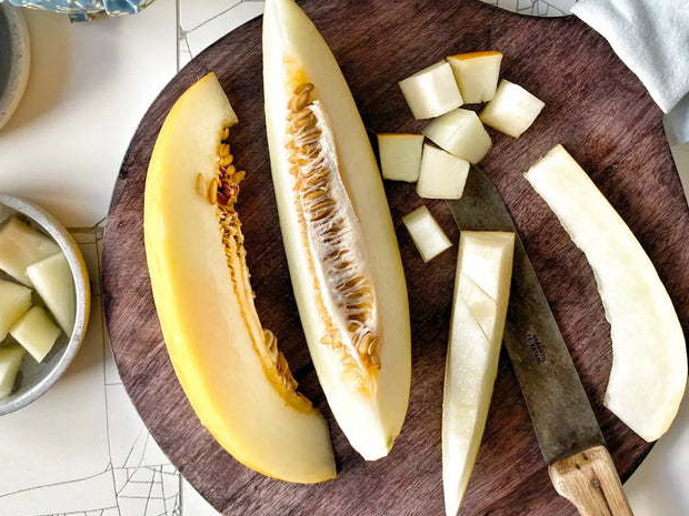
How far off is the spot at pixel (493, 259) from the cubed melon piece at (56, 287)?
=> 0.207 meters
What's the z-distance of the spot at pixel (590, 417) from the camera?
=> 0.582 meters
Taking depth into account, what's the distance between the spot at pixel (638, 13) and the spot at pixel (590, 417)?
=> 0.187 meters
